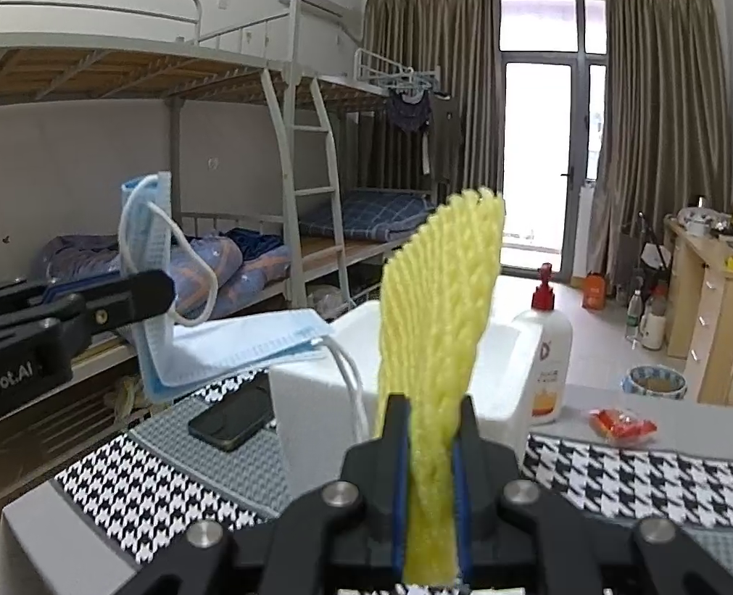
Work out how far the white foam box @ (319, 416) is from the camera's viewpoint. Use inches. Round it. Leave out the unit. 12
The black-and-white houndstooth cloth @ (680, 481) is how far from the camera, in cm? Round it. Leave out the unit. 36
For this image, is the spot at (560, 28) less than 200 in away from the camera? yes
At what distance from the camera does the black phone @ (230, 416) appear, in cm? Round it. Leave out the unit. 52
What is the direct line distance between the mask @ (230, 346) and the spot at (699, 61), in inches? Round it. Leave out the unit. 157
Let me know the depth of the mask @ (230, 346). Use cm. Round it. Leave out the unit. 19
